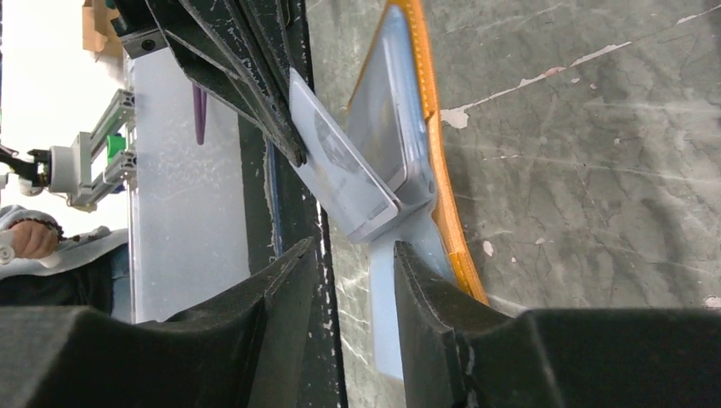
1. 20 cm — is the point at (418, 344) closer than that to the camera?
yep
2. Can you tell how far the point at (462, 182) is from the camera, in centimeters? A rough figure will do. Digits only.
22
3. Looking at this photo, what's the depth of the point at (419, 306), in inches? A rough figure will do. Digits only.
3
